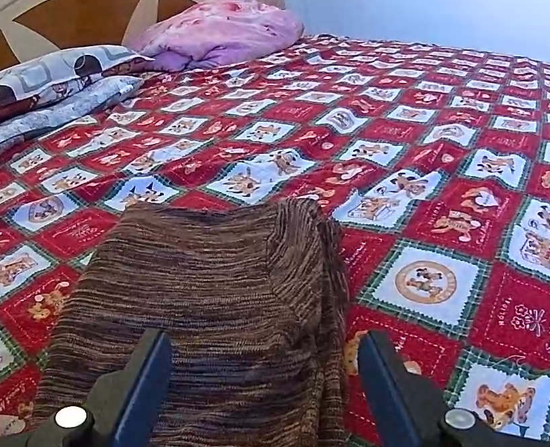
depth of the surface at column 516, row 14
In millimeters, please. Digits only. 1714
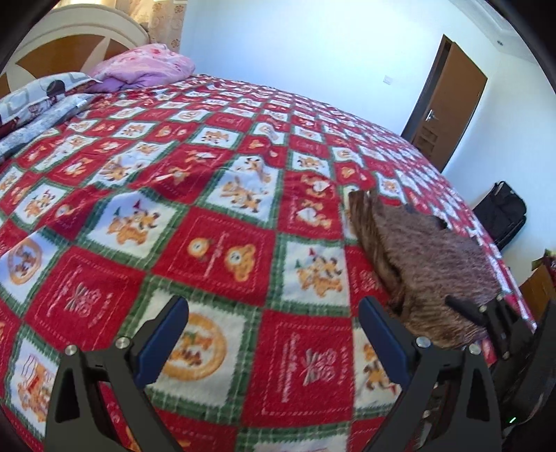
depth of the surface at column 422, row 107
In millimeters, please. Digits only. 1560
